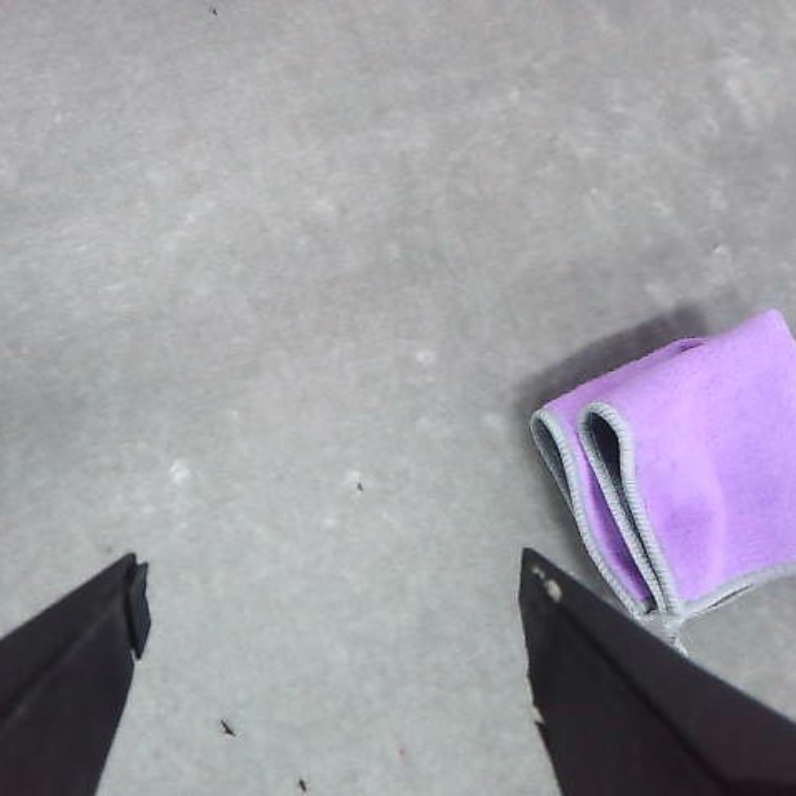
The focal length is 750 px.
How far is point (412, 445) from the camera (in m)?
0.353
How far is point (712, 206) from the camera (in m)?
0.408
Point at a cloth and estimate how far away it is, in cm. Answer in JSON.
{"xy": [687, 456], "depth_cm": 35.6}
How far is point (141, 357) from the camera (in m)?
0.339
